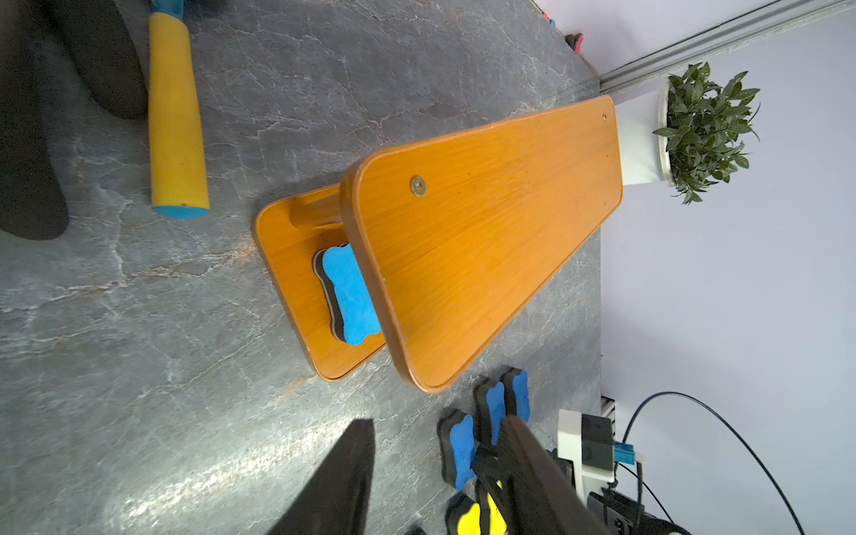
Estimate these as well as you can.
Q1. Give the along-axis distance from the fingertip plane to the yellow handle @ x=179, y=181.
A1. 100mm.

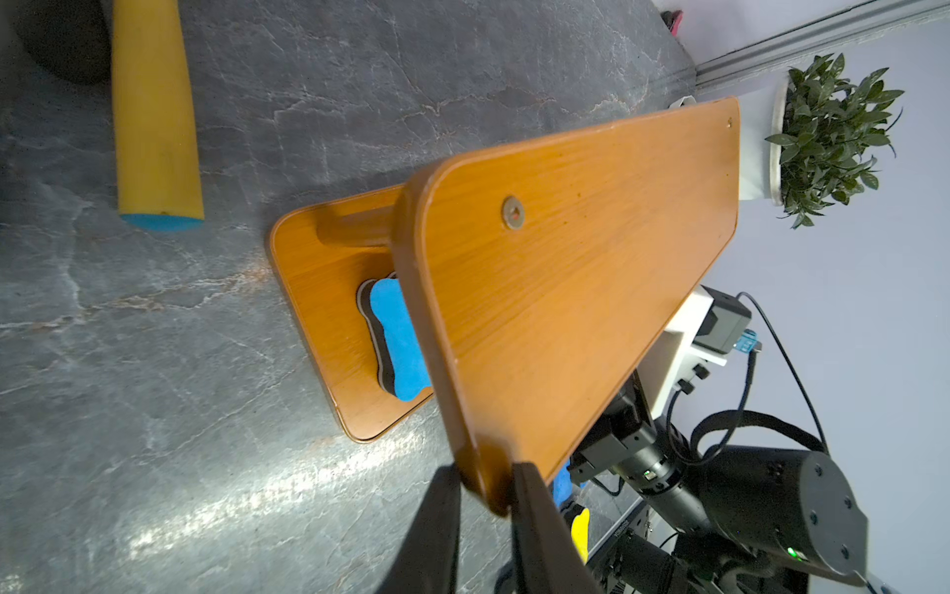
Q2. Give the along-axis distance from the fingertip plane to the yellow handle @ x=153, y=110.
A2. 79mm.

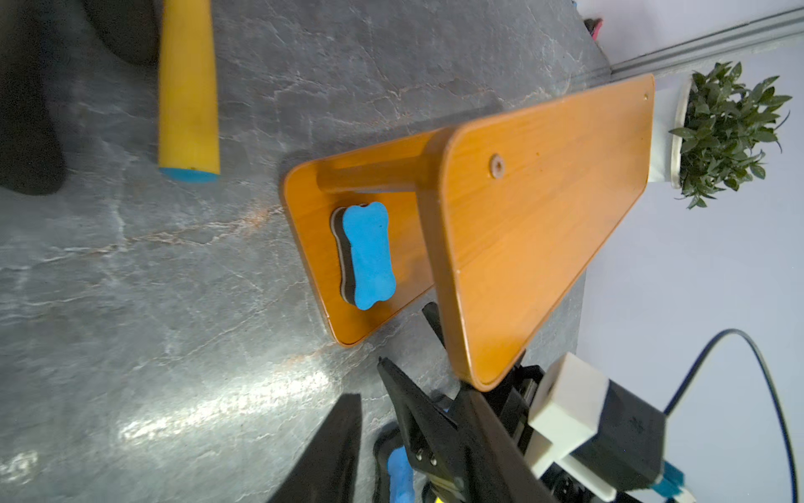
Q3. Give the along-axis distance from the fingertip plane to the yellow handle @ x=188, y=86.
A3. 91mm.

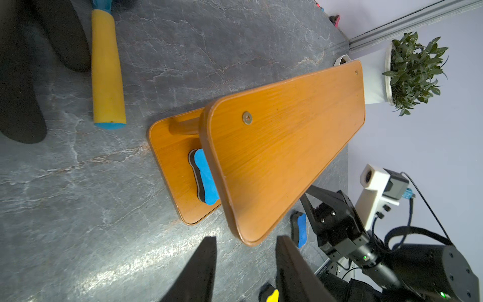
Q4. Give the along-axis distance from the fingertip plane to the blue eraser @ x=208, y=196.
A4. 106mm.

